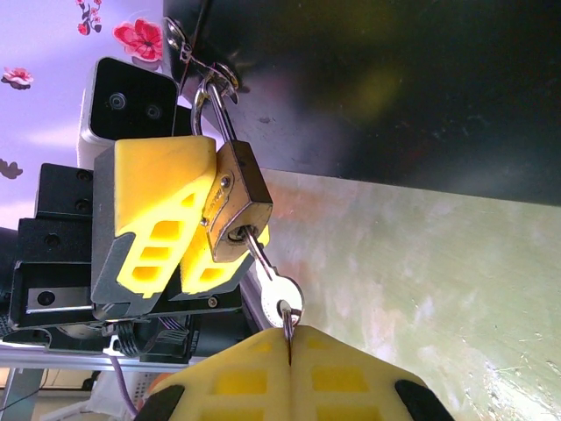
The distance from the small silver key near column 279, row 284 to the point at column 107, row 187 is 7 cm.
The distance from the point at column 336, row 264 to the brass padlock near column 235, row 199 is 21 cm.
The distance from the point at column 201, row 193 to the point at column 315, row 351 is 6 cm.
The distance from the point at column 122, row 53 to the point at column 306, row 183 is 50 cm.
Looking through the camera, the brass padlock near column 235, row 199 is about 9 cm away.
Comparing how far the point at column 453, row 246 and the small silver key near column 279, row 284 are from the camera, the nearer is the small silver key near column 279, row 284.
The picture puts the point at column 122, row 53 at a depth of 64 cm.
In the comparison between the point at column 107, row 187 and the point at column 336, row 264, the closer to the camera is the point at column 107, row 187.
